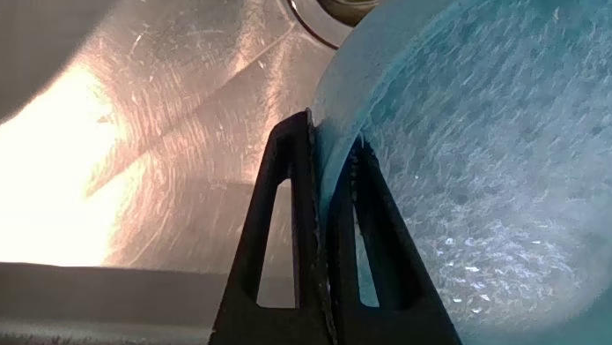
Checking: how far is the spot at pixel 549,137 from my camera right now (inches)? Roughly 6.4 inches
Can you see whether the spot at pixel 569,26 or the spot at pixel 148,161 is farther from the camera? The spot at pixel 148,161
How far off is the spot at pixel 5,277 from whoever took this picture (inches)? Roughly 13.2 inches
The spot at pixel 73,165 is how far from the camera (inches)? Roughly 13.3 inches
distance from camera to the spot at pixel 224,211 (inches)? Roughly 14.7 inches
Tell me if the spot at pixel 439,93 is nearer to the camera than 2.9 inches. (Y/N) N
